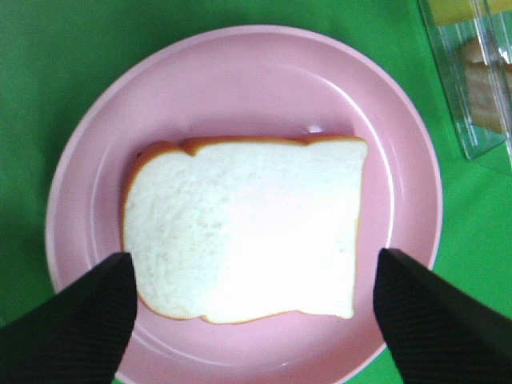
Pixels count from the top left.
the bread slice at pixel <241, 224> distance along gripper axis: 3 in.
